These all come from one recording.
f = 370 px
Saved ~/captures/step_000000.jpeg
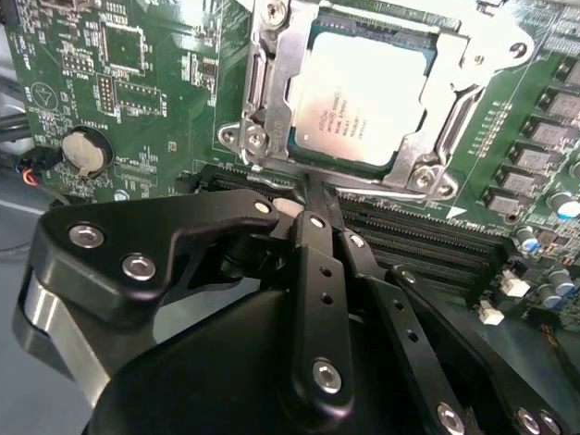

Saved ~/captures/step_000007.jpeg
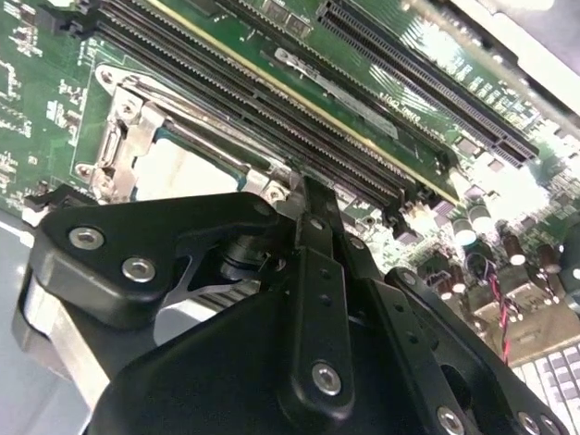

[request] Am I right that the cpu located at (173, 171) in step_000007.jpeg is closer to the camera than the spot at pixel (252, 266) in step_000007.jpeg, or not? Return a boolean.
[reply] false
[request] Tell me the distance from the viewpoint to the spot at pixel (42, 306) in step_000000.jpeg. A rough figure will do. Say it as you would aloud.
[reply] seven centimetres
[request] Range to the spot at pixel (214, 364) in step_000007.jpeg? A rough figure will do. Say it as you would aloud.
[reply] six centimetres
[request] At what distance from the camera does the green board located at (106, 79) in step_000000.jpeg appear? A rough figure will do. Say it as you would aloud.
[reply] fifteen centimetres
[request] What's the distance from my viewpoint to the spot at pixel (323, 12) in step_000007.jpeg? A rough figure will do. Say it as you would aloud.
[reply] eleven centimetres
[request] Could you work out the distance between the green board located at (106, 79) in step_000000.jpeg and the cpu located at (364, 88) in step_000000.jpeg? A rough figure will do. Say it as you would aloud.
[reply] eleven centimetres
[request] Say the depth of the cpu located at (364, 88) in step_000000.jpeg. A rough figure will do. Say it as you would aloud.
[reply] thirteen centimetres
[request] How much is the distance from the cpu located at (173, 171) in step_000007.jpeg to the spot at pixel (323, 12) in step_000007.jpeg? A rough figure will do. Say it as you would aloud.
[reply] nine centimetres
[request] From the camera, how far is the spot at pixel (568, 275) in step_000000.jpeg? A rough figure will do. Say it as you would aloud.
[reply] seventeen centimetres
